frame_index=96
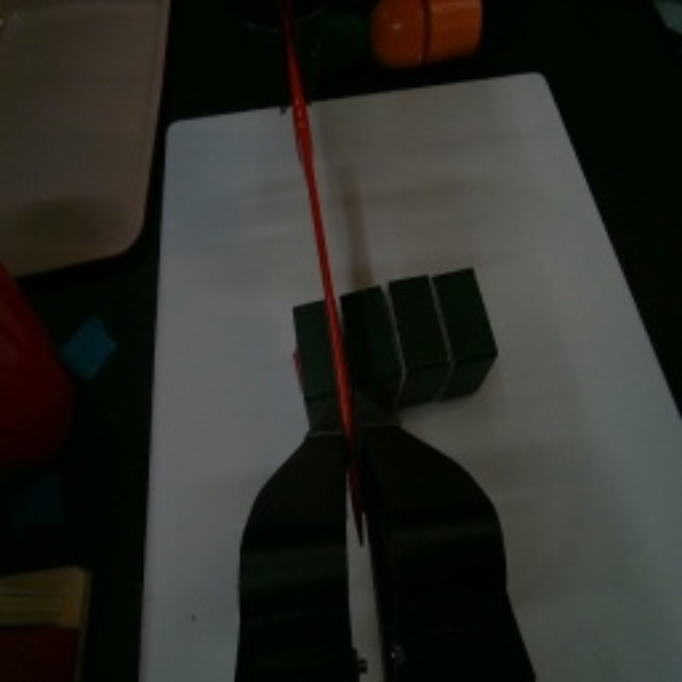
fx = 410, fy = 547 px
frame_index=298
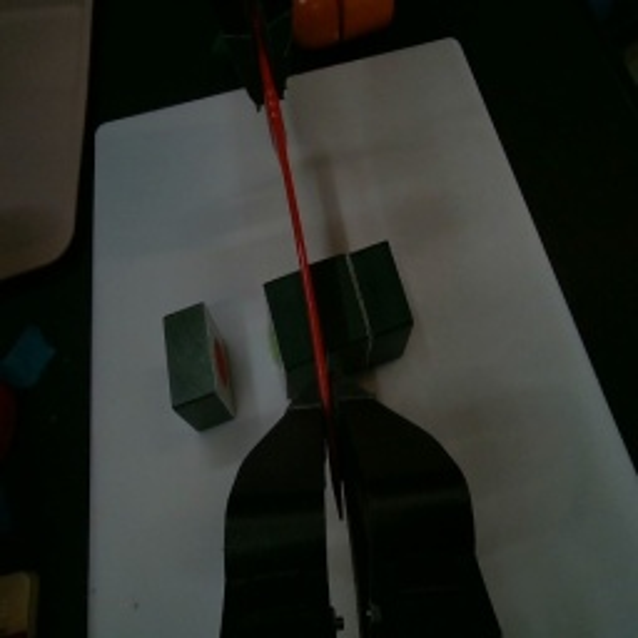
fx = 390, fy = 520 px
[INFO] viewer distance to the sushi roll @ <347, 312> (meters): 0.16
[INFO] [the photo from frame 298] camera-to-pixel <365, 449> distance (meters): 0.09
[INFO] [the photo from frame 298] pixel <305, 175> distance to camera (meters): 0.23
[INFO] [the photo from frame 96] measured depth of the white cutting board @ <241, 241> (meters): 0.23
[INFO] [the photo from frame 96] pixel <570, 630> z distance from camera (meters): 0.15
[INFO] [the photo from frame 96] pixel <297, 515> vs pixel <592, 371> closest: pixel <297, 515>
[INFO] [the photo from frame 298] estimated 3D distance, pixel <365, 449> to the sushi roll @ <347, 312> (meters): 0.08
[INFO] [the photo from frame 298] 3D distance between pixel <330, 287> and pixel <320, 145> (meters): 0.10
